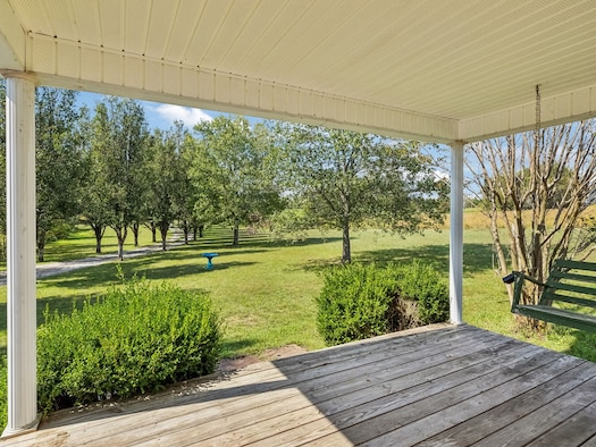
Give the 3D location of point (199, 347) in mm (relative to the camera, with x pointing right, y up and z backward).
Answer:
(-712, -893, -2406)

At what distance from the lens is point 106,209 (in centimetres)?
1152

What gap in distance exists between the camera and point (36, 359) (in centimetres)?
188

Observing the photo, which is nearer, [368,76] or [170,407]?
[170,407]

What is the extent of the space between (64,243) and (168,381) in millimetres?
21527

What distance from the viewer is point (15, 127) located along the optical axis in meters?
1.72

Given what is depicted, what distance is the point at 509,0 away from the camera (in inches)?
63.5

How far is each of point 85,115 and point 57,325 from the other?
10670mm

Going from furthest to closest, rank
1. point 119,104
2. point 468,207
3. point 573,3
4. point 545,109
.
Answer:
point 119,104, point 468,207, point 545,109, point 573,3

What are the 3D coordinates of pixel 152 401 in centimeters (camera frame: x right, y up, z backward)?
(-92, -112, -210)

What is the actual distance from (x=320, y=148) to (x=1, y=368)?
8.54 m

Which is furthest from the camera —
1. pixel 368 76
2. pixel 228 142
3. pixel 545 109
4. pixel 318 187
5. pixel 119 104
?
pixel 228 142

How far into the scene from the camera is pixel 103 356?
2017 millimetres

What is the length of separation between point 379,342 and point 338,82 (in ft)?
7.66

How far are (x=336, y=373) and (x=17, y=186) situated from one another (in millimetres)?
2362

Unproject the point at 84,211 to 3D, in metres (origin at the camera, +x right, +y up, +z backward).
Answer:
(-7.23, 0.40, -11.15)

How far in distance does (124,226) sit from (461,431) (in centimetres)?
1267

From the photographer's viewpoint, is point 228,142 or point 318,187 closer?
point 318,187

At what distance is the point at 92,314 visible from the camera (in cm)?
230

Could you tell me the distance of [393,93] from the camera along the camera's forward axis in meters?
2.85

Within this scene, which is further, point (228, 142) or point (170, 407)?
point (228, 142)

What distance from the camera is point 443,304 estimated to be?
3928mm

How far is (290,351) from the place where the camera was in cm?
416
